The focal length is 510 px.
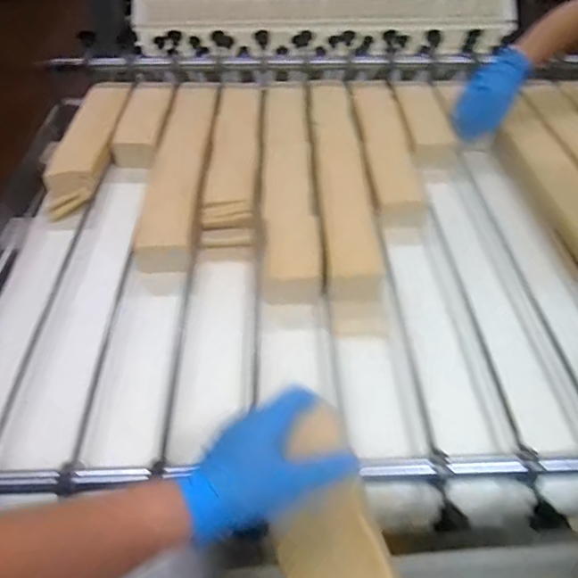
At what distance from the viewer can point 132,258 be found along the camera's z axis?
760mm

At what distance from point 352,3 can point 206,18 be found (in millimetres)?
436

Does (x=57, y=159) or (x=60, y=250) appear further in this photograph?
(x=57, y=159)

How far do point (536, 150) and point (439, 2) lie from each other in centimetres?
82.3

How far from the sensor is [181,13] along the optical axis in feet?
4.93

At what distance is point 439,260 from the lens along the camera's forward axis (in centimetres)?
78.4

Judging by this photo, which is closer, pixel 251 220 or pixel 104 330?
pixel 104 330

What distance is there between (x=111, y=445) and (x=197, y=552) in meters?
0.89

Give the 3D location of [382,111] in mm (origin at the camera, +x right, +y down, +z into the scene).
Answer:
(179, -340, 988)

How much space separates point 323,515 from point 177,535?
4.37 inches

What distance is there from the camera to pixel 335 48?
1.30 m

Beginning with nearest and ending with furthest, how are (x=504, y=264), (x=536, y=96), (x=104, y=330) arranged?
(x=104, y=330)
(x=504, y=264)
(x=536, y=96)

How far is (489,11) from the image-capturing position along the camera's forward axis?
1.46m

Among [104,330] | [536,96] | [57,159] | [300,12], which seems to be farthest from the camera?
[300,12]

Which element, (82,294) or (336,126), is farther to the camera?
(336,126)

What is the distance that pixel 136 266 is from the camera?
2.464 feet

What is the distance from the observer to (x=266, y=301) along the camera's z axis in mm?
715

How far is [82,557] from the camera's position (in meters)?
0.35

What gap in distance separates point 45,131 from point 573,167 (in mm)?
982

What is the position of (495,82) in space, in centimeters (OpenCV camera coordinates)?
(37.2, -37.2, 92.8)

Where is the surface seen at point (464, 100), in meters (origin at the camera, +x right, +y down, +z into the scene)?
(0.325, -0.349, 0.953)

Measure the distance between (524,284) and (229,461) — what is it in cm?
52.0

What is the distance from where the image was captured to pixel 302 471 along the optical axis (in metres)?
0.42
